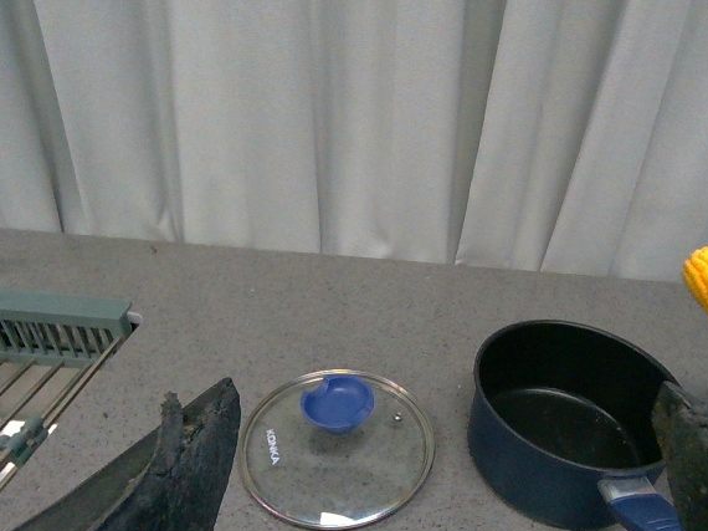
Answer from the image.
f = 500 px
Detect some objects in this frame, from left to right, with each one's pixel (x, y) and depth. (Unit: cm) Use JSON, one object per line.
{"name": "green dish rack", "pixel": [51, 345], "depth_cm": 62.0}
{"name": "glass pot lid", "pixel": [333, 449], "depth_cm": 43.6}
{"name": "dark blue pot", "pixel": [559, 408], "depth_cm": 48.7}

